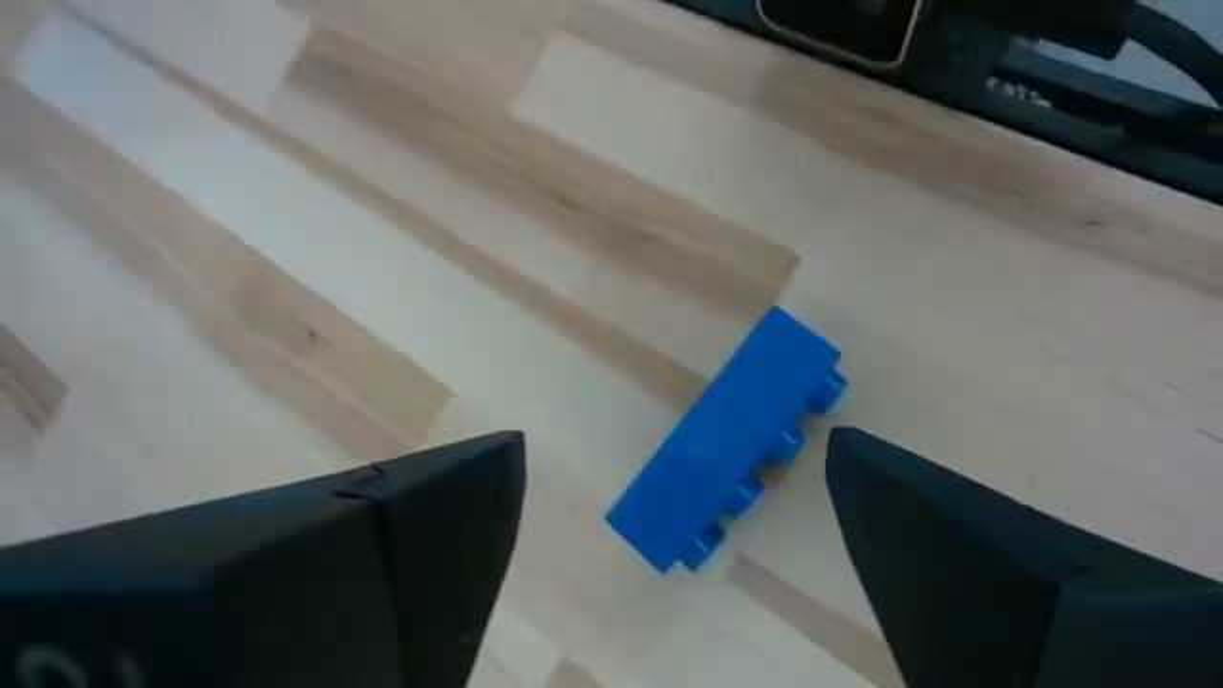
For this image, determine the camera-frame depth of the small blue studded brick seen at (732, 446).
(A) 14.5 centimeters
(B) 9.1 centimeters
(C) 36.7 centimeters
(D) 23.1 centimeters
(A) 14.5 centimeters
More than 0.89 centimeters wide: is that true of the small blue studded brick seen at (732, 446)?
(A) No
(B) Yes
(B) Yes
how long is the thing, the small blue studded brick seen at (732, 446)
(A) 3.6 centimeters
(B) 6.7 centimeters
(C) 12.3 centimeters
(B) 6.7 centimeters
